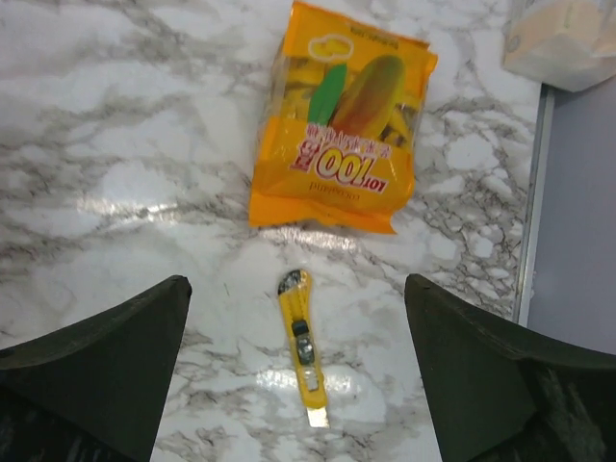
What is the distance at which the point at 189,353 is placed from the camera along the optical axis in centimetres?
33.8

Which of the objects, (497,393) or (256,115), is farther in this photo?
(256,115)

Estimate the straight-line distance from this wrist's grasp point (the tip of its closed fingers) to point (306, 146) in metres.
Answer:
0.159

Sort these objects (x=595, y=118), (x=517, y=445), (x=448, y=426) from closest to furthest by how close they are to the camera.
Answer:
(x=517, y=445) → (x=448, y=426) → (x=595, y=118)

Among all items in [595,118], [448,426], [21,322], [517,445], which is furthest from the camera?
[595,118]

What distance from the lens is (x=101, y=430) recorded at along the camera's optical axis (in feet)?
0.286

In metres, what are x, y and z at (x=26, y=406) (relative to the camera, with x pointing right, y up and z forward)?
(-0.049, -0.030, 0.064)

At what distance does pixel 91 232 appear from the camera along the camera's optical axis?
330 millimetres

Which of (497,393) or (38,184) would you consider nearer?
(497,393)

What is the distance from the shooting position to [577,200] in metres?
0.393

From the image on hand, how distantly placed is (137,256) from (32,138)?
0.136 metres

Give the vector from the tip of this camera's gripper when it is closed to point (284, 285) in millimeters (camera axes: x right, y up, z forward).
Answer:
(-18, -28, 199)

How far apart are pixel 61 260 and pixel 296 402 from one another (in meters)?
0.246

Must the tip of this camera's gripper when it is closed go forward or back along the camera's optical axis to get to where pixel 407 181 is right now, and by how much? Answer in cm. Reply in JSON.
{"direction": "forward", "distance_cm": 15.6}

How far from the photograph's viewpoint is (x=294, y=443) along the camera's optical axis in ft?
1.146

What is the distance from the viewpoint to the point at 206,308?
34.3 centimetres

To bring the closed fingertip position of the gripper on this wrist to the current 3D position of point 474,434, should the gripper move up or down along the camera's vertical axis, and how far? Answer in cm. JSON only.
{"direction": "down", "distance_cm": 2.8}

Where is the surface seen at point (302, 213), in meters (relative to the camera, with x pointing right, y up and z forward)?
(-0.006, 0.016, 0.309)

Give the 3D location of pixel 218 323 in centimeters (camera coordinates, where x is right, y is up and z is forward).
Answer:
(-8.4, -8.3, 34.3)

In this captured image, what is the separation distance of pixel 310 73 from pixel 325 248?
156mm

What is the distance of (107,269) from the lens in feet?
1.085

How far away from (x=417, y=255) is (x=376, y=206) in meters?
0.091

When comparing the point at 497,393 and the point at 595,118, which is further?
the point at 595,118

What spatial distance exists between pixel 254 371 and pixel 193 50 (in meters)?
0.303

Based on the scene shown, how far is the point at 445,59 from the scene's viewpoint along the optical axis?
1.285 ft

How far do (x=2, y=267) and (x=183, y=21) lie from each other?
0.887 feet

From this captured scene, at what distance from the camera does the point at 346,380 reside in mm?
360
